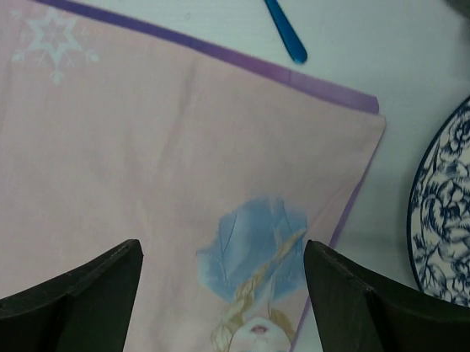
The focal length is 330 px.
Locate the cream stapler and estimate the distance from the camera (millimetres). no cream stapler in this image
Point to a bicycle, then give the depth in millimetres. bicycle not found
